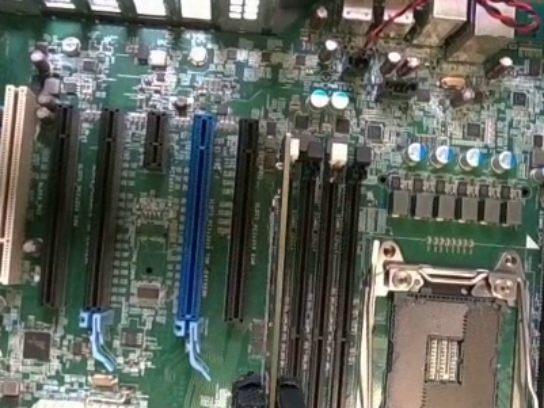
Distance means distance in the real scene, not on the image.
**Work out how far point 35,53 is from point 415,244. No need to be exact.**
19 cm

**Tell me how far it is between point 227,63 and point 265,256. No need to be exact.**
9 cm

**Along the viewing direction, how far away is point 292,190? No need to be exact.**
24 cm

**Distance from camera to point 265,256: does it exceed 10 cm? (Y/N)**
Y

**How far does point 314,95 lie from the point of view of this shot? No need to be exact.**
24 cm

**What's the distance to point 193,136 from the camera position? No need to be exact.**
23 cm

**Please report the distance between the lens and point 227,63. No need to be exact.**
25 cm

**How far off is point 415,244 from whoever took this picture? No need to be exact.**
25 cm

